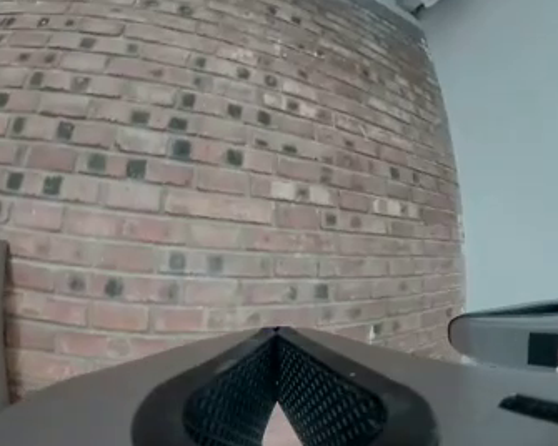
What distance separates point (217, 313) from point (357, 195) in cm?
46.3

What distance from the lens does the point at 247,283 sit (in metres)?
0.518

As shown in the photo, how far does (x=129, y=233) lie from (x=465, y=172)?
1.185 m

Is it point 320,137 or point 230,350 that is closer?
point 230,350

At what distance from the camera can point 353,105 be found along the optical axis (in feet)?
2.347

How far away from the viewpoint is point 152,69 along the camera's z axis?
18.82 inches

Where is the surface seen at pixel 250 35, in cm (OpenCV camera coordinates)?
(-7.7, -52.1, 59.6)

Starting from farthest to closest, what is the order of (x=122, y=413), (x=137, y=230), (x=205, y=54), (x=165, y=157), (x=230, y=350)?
(x=205, y=54) > (x=165, y=157) > (x=137, y=230) > (x=230, y=350) > (x=122, y=413)

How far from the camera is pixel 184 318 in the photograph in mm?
457

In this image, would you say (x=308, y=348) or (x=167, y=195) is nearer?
(x=308, y=348)

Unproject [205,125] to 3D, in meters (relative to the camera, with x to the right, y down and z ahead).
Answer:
(-0.161, -0.214, 0.518)

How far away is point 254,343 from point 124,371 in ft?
0.158

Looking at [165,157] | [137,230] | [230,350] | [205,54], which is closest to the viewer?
[230,350]

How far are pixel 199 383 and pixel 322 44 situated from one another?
910mm

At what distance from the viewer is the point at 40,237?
36.2 cm

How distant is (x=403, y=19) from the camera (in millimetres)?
988

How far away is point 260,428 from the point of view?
8.6 cm

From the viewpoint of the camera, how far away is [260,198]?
1.816 feet

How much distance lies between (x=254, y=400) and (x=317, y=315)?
526 mm

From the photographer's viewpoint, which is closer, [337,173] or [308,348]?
[308,348]

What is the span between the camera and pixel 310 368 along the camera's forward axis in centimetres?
8.2

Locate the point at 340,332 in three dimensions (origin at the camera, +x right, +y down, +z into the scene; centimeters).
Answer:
(15.4, 27.3, 59.7)

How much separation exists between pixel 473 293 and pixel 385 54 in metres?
1.008
